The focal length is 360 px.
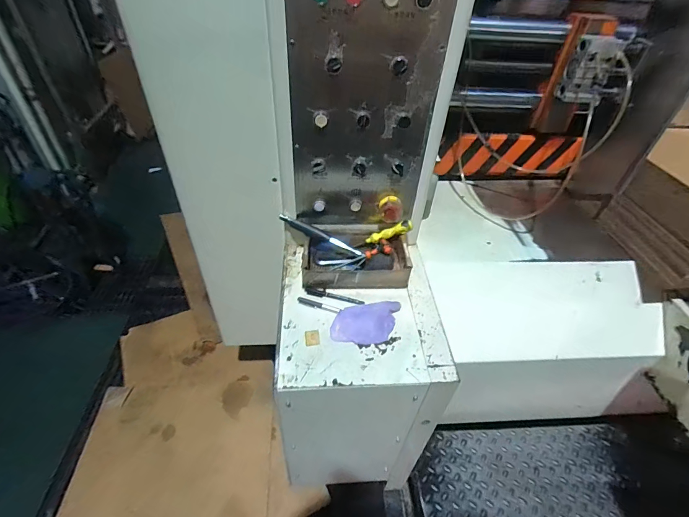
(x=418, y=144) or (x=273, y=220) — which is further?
(x=273, y=220)

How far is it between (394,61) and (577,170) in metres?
0.781

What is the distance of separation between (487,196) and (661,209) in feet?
1.418

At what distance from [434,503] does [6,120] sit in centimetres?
224.8

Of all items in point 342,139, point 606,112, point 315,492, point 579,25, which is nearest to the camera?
point 342,139

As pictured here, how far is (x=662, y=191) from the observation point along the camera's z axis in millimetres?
884

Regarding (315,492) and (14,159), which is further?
(14,159)

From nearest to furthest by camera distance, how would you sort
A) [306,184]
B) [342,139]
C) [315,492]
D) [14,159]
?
[342,139]
[306,184]
[315,492]
[14,159]

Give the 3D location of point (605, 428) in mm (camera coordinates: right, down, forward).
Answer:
(826, 536, 1138)

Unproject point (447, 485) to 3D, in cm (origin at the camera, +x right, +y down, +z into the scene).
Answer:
(29.2, 64.2, 101.9)

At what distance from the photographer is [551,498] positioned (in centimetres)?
100.0

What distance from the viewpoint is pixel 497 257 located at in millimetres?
963

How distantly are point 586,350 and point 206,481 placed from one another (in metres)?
1.280

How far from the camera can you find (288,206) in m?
0.872

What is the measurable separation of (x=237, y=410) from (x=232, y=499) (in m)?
0.308

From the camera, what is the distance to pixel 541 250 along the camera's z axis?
0.984m

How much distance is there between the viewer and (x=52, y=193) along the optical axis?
1.606 metres

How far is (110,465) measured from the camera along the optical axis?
125.7 centimetres

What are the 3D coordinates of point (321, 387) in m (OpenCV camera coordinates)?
(-0.042, 0.238, 0.667)

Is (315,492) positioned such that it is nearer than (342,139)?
No

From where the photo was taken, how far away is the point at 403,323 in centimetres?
77.6

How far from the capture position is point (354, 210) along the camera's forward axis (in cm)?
86.4

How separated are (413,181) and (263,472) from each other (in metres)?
1.114
